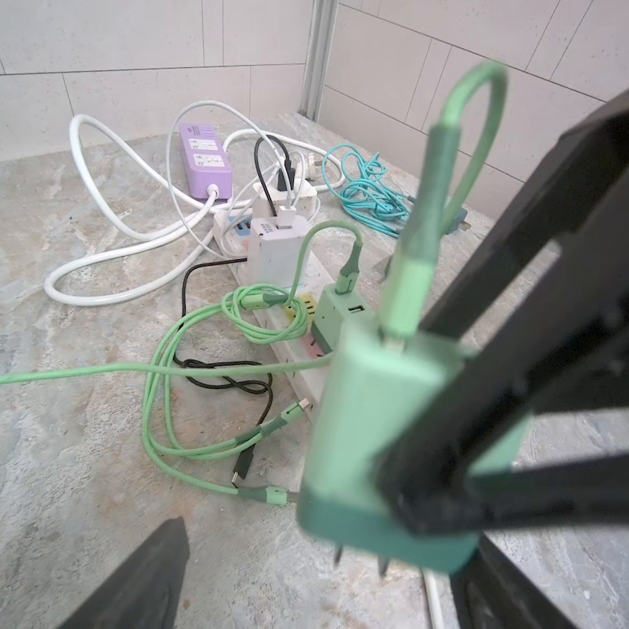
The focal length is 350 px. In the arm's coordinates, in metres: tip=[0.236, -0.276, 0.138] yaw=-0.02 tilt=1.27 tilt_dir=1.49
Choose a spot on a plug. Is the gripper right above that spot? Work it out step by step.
Plug: pixel (382, 436)
Spot straight below the gripper: (310, 538)
Offset right in the picture: about 0.008 m
Offset up in the picture: about 0.005 m
Picture right, in the arm's axes = (cos(yaw), sin(yaw)) = (cos(-0.02), sin(-0.02)) = (1.000, -0.020)
Picture up, in the arm's axes = (-sin(yaw), cos(yaw)) = (0.020, 1.000)
Move = offset right * picture right + offset up * picture up = 0.008 * (1.000, -0.020) + 0.005 * (0.020, 1.000) = (0.008, 0.005) m
Target = tip + move = (0.236, -0.276) + (0.008, 0.005) = (0.244, -0.271) m
Length of the move = sqrt(0.008^2 + 0.005^2) = 0.009 m
Lined up (within 0.02 m)? 0.009 < 0.02, so yes
